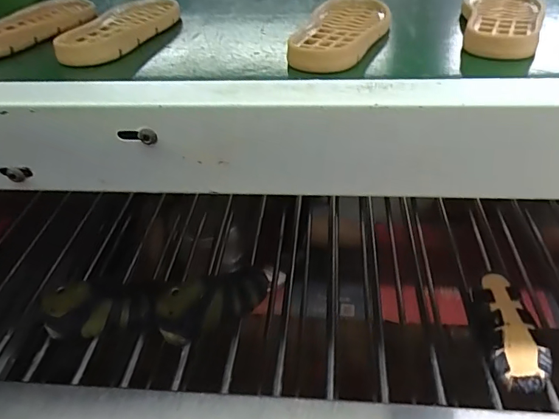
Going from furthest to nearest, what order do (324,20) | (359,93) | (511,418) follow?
(511,418), (324,20), (359,93)

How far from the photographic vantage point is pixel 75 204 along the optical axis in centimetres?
82.8

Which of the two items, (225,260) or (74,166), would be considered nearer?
(74,166)

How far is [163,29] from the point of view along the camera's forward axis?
459 millimetres

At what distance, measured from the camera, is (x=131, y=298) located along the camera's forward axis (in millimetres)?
637

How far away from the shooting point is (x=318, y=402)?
0.506m

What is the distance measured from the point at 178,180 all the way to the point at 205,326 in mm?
309

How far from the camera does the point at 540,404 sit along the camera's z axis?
1.685ft

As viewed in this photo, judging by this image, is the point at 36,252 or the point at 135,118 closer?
the point at 135,118

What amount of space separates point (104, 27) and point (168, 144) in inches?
7.85

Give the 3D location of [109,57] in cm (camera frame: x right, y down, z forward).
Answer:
(-15.4, -13.9, 41.6)

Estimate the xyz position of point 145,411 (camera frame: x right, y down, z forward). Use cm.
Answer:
(-15.1, 22.7, 51.1)

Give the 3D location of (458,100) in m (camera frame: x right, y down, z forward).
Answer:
(0.121, -0.074, 0.302)

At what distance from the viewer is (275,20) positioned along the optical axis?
475 millimetres

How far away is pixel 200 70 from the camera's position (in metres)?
0.384

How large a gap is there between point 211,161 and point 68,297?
0.385m

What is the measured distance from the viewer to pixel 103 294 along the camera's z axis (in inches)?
24.61

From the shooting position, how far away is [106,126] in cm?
33.3

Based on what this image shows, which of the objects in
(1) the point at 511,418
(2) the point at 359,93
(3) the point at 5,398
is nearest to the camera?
(2) the point at 359,93

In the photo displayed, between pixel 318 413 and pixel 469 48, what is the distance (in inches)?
15.73

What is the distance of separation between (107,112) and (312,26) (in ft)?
0.702

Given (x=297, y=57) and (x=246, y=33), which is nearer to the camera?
(x=297, y=57)

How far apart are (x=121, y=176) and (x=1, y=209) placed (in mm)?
718
